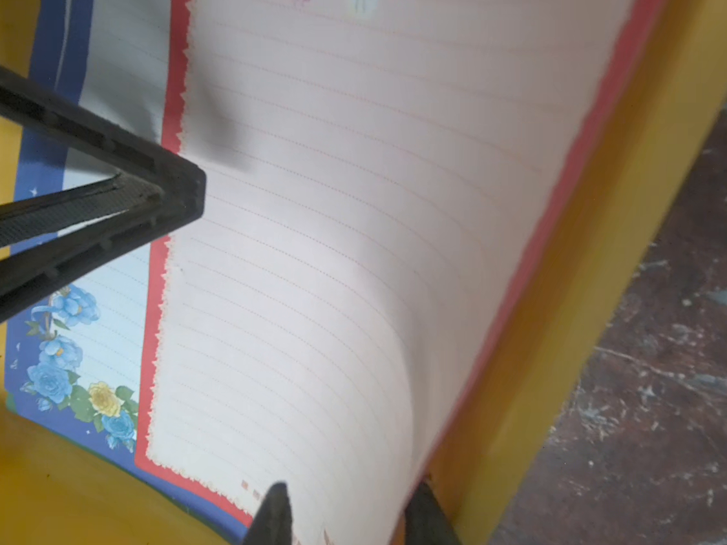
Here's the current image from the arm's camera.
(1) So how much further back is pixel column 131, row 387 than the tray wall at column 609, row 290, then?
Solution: around 13.1 centimeters
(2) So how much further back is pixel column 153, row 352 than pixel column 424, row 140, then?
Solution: around 5.3 centimeters
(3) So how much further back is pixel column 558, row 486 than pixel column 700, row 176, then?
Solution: around 4.1 centimeters
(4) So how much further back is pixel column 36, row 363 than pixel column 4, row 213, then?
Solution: around 7.5 centimeters
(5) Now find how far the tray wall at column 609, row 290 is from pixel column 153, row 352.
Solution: around 17.9 centimeters
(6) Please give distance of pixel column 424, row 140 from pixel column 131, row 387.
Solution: around 16.5 centimeters
